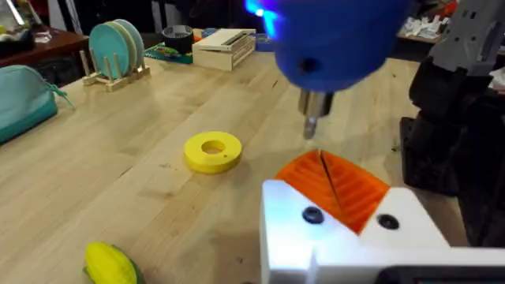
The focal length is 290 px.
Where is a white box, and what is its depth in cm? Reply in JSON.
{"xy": [225, 47], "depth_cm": 72.0}
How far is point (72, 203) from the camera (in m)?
0.371
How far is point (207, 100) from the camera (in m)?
0.612
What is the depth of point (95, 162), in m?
0.437
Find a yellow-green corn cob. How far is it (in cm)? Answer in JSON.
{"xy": [110, 264], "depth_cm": 27.1}
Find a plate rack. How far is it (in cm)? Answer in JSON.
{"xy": [117, 82], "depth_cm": 63.7}
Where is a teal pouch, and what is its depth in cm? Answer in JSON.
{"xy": [23, 102], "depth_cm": 48.9}
